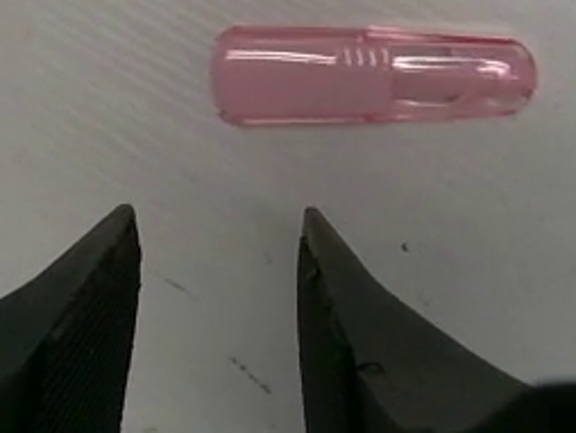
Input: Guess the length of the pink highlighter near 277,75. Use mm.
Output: 86
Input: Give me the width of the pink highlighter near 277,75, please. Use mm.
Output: 25
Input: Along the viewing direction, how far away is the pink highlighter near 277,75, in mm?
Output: 240
